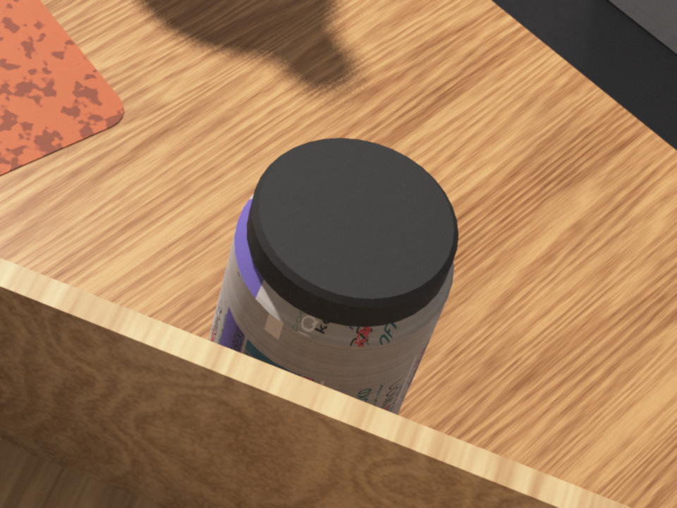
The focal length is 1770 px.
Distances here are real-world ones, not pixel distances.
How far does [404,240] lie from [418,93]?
244 mm

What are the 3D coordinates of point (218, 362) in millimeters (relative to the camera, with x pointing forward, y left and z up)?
(449, 30, -28)

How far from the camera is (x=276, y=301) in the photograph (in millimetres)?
564

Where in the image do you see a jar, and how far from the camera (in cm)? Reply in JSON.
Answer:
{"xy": [340, 269], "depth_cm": 55.5}

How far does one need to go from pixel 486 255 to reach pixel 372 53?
0.386 feet

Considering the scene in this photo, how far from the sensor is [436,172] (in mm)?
776

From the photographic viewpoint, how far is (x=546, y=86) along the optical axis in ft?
2.688

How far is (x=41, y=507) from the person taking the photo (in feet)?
1.646

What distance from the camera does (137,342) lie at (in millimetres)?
449

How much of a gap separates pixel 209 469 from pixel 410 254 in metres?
0.115

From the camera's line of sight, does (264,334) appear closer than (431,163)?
Yes

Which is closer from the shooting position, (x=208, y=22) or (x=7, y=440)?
(x=7, y=440)

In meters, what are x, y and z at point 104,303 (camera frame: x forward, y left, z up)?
(0.453, 0.060, -0.013)

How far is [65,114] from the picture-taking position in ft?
2.472

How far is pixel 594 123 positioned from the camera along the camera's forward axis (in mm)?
811

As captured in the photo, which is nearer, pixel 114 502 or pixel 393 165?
pixel 114 502

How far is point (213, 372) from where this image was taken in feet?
1.470

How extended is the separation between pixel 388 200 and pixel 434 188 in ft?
0.056
